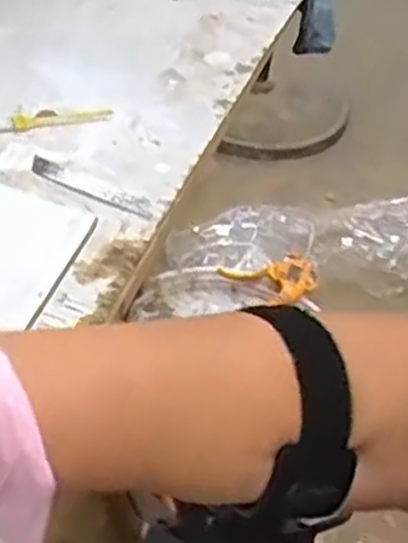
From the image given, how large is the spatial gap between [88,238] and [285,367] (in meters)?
0.258

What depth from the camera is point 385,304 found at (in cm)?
146.5

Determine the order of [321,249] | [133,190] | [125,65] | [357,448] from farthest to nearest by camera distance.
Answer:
[321,249] > [125,65] > [133,190] > [357,448]

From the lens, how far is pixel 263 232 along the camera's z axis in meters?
1.424

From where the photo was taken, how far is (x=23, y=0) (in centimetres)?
74.5

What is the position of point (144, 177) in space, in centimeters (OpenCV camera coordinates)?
(-4.2, -6.7, 57.9)

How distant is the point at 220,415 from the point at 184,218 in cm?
137.6

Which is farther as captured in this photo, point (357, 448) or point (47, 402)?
point (357, 448)

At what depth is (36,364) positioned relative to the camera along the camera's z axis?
10.32 inches

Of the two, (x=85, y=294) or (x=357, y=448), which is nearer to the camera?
(x=357, y=448)

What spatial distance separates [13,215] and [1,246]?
28mm

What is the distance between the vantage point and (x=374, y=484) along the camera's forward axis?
319 mm

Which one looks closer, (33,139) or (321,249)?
(33,139)

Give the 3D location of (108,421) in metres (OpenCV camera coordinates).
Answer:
(-0.031, 0.048, 0.267)

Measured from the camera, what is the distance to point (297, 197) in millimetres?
1708

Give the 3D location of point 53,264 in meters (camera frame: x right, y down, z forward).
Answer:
(-0.092, -0.005, 0.501)

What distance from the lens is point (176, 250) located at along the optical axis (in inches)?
54.44

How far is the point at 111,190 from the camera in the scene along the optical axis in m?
0.562

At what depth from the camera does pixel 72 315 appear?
1.592ft

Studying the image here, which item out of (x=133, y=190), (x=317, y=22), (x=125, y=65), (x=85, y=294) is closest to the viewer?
(x=85, y=294)

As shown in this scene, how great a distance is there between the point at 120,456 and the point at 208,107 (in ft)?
1.381

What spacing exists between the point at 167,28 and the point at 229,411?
53.9 cm

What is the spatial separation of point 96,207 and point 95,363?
0.295 m
